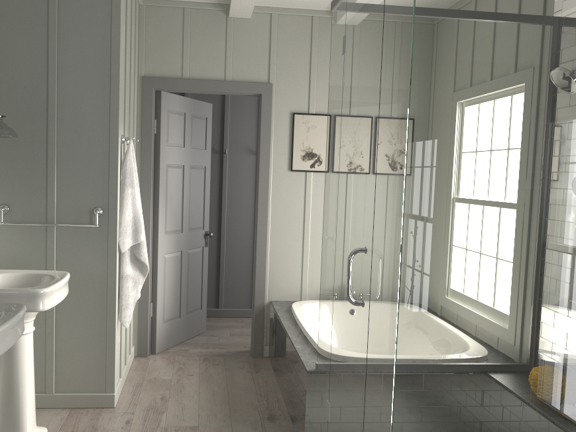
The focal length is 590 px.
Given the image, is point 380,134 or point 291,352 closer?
point 380,134

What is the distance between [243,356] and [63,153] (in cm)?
222

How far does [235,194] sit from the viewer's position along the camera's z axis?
234 inches

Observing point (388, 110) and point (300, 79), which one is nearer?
point (388, 110)

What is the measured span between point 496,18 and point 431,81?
0.28 m

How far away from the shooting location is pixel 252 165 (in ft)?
19.5

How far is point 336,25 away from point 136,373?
282 centimetres

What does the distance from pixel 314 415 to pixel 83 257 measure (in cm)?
165

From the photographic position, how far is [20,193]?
3.43m

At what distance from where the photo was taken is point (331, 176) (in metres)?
2.87

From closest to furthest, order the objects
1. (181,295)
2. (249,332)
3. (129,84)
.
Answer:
(129,84), (181,295), (249,332)

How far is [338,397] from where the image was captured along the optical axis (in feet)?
8.55

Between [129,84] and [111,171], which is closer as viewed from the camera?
[111,171]

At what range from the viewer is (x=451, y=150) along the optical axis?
185cm

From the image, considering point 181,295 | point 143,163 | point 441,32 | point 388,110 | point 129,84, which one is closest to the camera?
point 441,32

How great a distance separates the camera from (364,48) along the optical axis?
7.70 ft

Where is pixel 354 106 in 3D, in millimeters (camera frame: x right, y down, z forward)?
(278, -461, 2477)

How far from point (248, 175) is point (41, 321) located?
2.88 meters

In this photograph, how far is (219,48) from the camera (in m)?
4.53

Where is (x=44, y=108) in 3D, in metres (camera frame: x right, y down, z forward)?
(-1.44, -0.63, 3.42)

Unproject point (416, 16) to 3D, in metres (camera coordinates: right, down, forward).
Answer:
(0.39, -0.61, 1.80)

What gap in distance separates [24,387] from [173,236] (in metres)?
2.04

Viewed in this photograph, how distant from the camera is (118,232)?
11.7 ft
